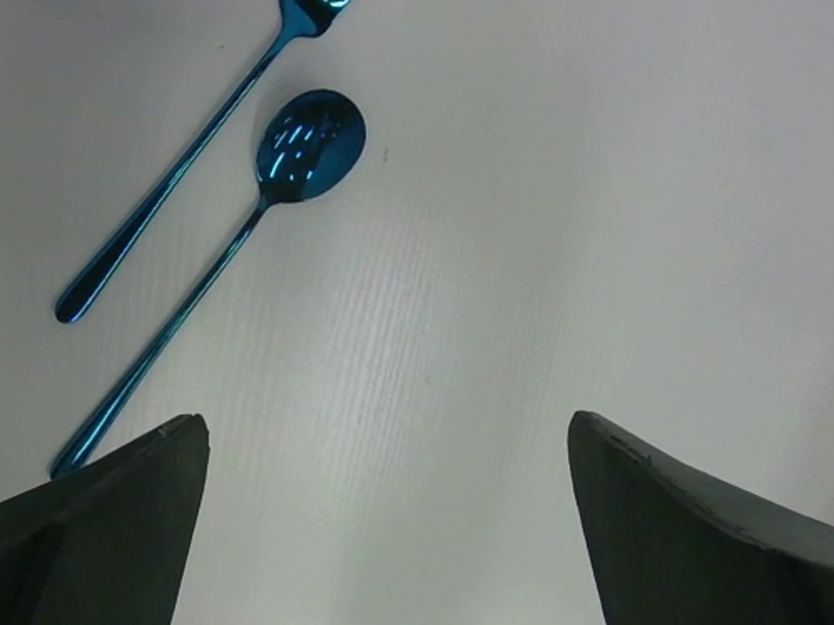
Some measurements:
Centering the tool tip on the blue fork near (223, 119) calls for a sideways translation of 7.0 cm to the left.
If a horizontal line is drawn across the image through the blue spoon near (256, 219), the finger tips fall below it.
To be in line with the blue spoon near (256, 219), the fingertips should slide 5.8 cm to the left.
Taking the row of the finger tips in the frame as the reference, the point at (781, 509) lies below it.
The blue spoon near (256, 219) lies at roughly 29.1 cm from the camera.
